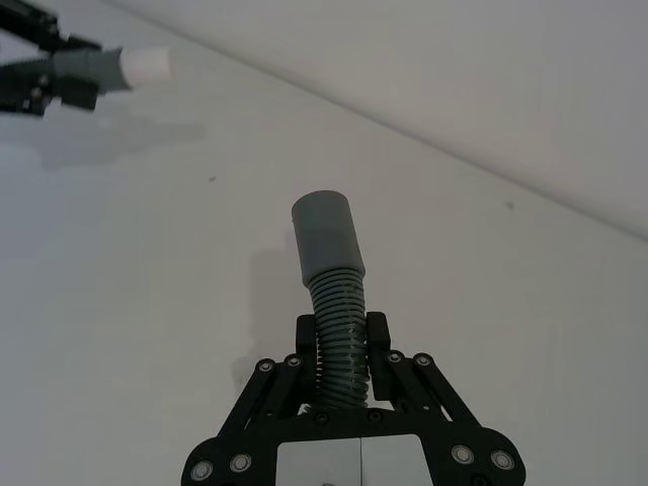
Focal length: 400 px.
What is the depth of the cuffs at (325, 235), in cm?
17.2
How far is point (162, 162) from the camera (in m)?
0.330
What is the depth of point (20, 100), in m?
0.223
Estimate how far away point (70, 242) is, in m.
0.282
